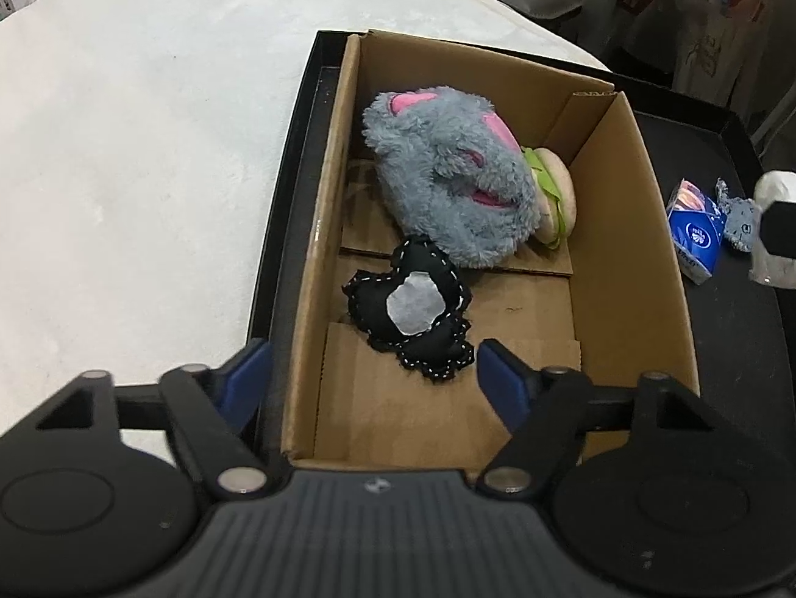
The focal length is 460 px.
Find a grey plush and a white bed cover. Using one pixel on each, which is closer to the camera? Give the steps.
Grey plush: at (429, 149), depth ~ 20.0 cm
White bed cover: at (84, 168), depth ~ 27.7 cm
Comparison: 20.0 < 27.7
Answer: grey plush
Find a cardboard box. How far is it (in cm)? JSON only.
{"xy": [602, 306], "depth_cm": 21.8}
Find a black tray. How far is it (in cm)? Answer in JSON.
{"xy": [758, 359], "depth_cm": 24.5}
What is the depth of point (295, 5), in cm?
39.2
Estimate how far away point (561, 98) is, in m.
0.232
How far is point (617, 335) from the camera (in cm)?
20.0
